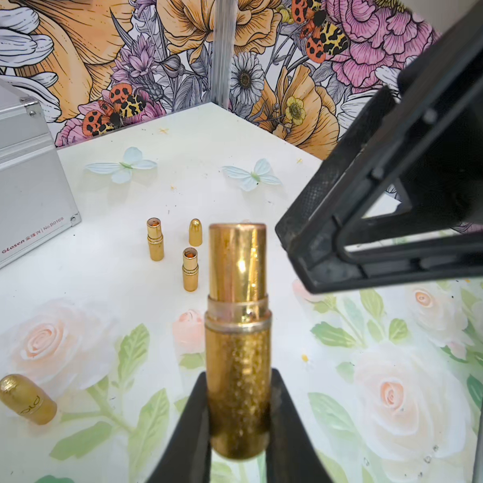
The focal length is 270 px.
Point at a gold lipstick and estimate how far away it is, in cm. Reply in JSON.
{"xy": [237, 320], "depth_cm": 7.3}
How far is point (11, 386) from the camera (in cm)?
19.3
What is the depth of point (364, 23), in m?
0.499
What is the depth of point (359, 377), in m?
0.301
